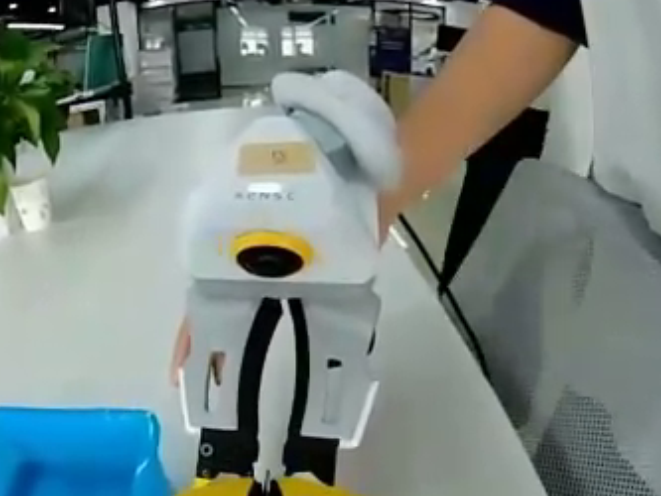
How much further from the camera does the spot at pixel [143, 84] appear to be than the spot at pixel [64, 338]? Measure in cm. Leave out the unit.

472.2

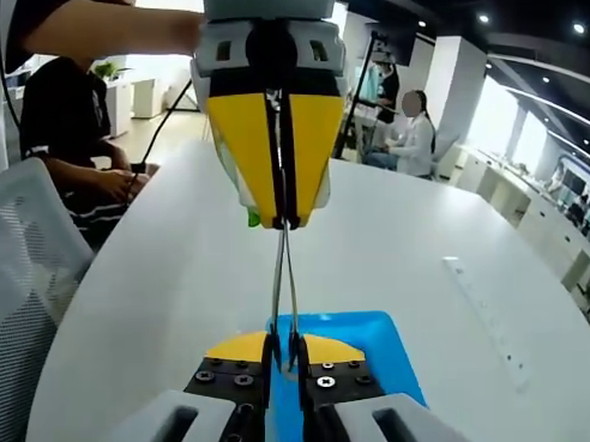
How much further from the camera does the spot at pixel [164, 77] appear to be than the spot at pixel [76, 274]? Measure in cm. Leave out the unit.

309.7

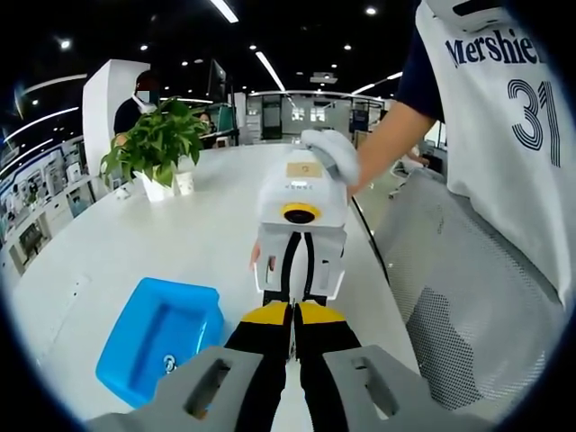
How much further from the camera does the spot at pixel [400, 211] appear to be than the spot at pixel [339, 229]? Measure in cm. Leave out the unit.

12.6

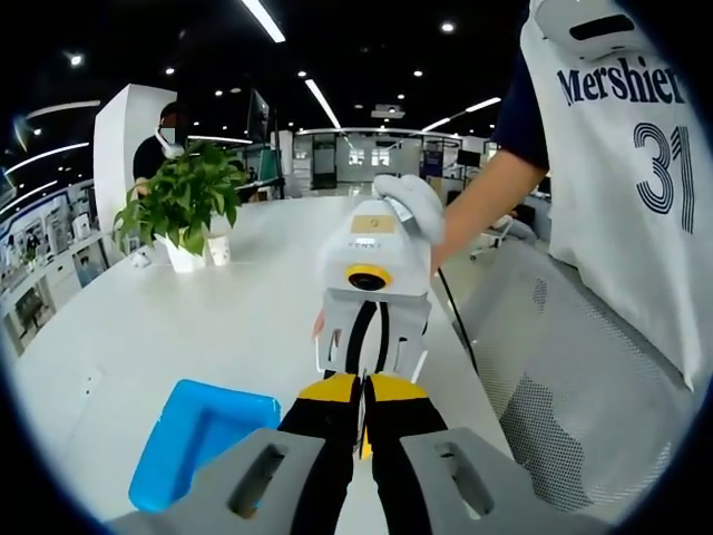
How much further from the camera does the spot at pixel [238, 146] appear to be than the spot at pixel [369, 347]? Measure in cm. Leave out the unit.

420.3

